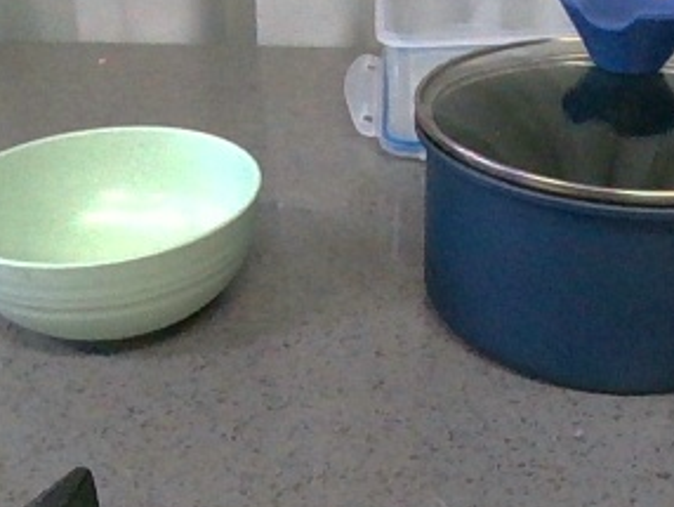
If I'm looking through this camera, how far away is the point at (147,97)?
About 66.1 centimeters

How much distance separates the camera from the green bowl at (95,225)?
About 45.3 centimeters

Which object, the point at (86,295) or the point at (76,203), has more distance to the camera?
The point at (76,203)

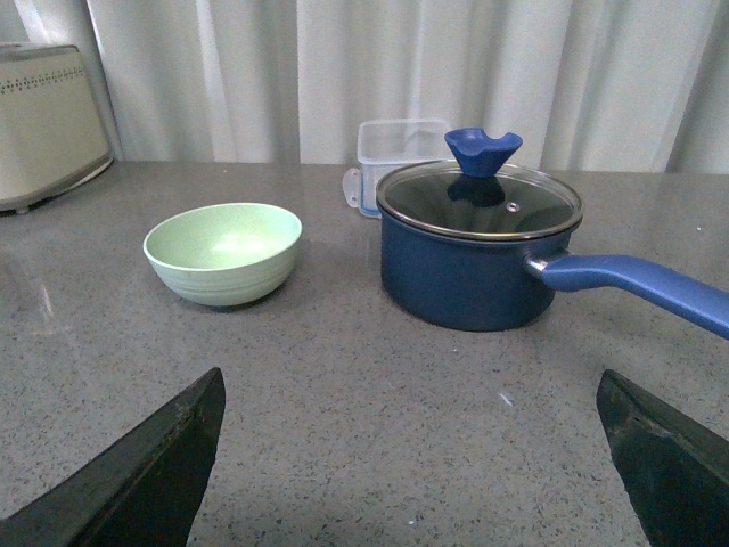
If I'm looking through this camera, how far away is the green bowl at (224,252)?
About 44.6 centimeters

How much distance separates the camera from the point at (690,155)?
About 73.2 centimeters

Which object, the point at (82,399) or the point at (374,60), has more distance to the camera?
The point at (374,60)

